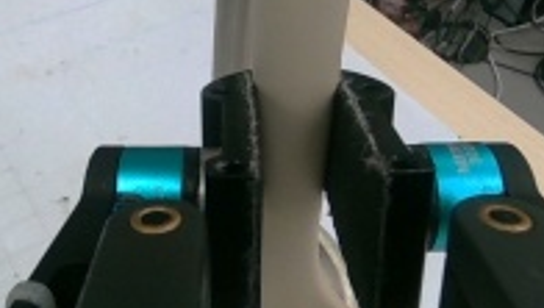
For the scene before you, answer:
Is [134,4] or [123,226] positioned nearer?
[123,226]

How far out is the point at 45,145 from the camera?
37.0 cm

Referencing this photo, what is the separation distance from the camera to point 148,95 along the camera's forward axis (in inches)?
16.10

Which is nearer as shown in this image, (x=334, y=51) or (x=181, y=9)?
(x=334, y=51)

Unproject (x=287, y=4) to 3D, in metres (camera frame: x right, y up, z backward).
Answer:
(0.002, 0.024, -0.094)

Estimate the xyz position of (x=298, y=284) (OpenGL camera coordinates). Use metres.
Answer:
(0.005, -0.025, -0.119)

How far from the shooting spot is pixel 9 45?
0.427m

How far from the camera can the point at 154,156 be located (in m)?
0.088

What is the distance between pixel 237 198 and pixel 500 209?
0.105 feet

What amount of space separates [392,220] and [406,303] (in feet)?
0.043

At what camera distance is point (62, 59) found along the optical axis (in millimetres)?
423

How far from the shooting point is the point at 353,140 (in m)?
0.092

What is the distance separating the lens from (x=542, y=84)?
146.7 centimetres

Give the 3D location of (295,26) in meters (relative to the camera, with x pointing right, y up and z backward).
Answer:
(0.004, 0.020, -0.095)

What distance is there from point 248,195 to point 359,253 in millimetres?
20

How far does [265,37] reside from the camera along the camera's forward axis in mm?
98

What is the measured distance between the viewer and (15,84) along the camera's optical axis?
0.400m

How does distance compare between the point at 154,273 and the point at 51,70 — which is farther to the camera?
the point at 51,70

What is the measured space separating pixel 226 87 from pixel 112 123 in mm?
301

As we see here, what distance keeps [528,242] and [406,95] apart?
1.239 feet

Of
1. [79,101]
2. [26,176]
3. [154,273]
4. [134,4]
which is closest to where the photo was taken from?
[154,273]

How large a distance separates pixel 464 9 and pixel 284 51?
1645 mm

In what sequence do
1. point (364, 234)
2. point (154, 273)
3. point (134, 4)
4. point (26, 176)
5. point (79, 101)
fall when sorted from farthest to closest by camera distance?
point (134, 4) > point (79, 101) > point (26, 176) > point (364, 234) > point (154, 273)
